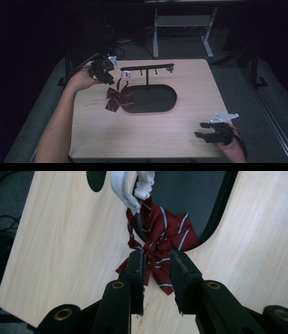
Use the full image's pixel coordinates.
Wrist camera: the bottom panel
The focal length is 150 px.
depth check: the point at (171, 227) beyond the point at (137, 321)? Format: JSON -> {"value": false}
Range to the point at (81, 243) (inches)? A rough figure will do. Format: JSON -> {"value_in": 12}
Check whether the distance from the camera to the point at (17, 263) is below 5.6 inches. Format: JSON -> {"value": false}
Find the distance between the point at (229, 222) and the camera. I need it in inches. A rough figure will do. Format: JSON -> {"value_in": 10}
The point at (90, 315) and the point at (88, 237): which one is nearer to the camera? Format: JSON -> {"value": "point at (90, 315)"}
